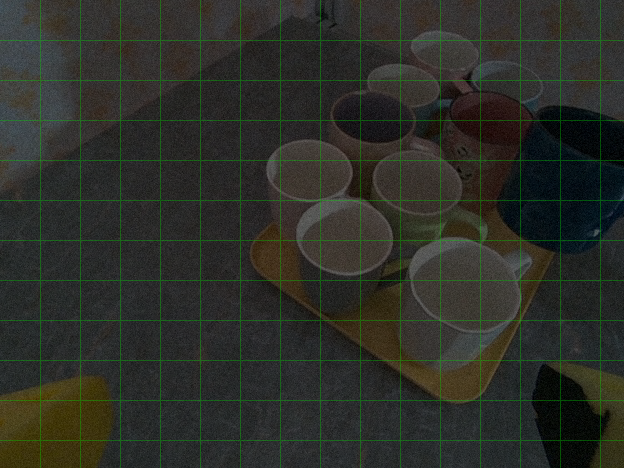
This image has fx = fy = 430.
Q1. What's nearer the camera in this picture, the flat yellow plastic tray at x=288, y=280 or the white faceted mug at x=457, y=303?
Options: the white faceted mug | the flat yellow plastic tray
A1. the white faceted mug

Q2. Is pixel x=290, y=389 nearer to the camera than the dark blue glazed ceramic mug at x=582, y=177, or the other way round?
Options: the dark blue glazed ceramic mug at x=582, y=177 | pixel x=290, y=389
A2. the dark blue glazed ceramic mug at x=582, y=177

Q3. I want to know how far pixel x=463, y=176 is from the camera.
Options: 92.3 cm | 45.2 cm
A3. 45.2 cm

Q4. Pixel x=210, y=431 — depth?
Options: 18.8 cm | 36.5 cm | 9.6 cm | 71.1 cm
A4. 36.5 cm

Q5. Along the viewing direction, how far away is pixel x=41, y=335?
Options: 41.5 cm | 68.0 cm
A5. 41.5 cm

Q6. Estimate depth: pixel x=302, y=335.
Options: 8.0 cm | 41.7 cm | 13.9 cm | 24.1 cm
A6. 41.7 cm

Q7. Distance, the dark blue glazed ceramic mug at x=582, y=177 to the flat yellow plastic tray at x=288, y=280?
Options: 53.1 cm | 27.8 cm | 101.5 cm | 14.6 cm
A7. 27.8 cm

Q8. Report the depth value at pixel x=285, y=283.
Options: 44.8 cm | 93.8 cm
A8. 44.8 cm

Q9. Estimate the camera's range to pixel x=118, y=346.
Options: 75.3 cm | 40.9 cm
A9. 40.9 cm

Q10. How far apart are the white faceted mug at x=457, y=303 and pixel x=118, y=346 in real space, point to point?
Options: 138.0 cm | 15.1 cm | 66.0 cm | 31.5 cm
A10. 31.5 cm

